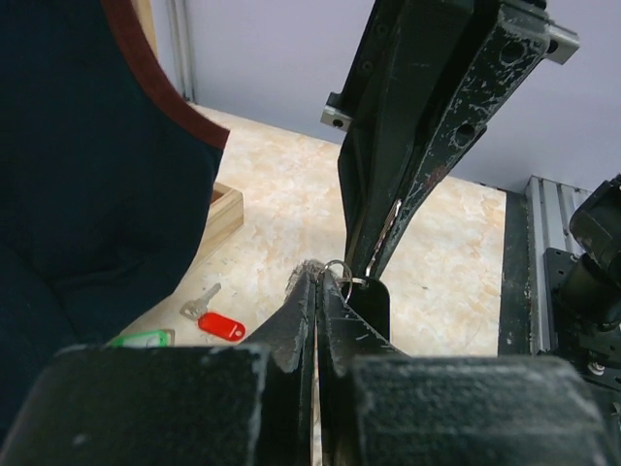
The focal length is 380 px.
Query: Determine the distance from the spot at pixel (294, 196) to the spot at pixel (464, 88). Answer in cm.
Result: 42.5 cm
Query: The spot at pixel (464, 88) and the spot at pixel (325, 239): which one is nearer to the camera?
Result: The spot at pixel (464, 88)
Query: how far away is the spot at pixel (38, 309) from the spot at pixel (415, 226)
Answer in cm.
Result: 43.3 cm
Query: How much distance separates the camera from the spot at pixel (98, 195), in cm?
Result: 26.7 cm
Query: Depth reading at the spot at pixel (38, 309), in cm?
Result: 27.2 cm
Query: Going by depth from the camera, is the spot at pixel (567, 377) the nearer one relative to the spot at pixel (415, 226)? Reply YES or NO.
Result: YES
